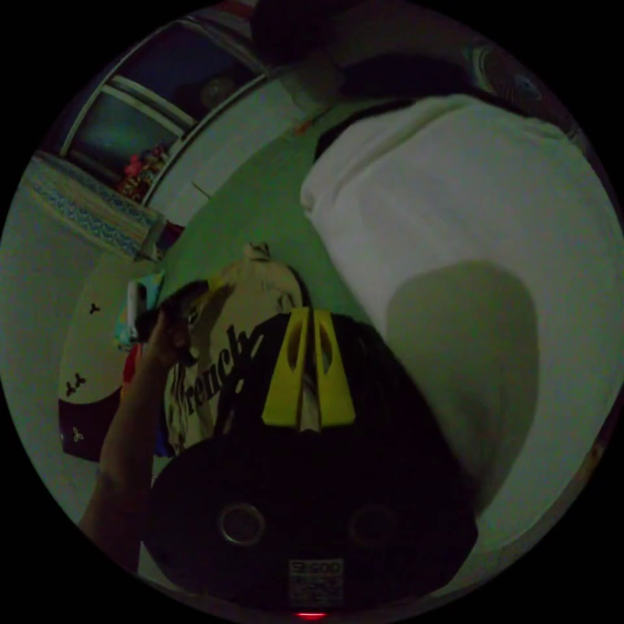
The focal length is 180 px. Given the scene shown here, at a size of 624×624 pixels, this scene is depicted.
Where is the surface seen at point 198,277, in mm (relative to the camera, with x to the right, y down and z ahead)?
(-407, -145, 563)

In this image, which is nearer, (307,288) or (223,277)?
(307,288)

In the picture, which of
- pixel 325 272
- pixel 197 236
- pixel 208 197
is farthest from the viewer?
pixel 208 197

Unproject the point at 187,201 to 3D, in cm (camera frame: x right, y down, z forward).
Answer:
(-98.3, -91.2, 104.8)

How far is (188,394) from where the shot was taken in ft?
1.255

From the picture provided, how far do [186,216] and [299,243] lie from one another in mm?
1469

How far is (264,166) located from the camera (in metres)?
0.647

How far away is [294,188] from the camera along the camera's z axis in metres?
0.414

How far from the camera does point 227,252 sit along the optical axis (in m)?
0.487

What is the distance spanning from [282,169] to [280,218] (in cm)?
31.7

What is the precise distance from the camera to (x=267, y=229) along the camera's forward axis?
0.402 m

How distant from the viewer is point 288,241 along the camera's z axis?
0.341 m

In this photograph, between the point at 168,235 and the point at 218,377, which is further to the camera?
the point at 168,235

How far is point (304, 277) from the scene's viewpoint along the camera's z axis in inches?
11.28

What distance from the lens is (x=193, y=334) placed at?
0.431m

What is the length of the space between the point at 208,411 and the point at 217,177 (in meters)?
1.464

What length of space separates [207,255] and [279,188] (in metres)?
0.349

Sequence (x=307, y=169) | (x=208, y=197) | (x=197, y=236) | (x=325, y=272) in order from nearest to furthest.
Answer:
(x=325, y=272) → (x=307, y=169) → (x=197, y=236) → (x=208, y=197)

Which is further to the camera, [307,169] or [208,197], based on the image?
[208,197]

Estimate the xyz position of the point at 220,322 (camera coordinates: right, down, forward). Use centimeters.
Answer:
(-20.5, 0.8, 37.3)

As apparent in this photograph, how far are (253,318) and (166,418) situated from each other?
1.780ft

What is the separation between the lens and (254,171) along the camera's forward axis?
69.4 centimetres

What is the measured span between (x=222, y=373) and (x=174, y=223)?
61.51 inches
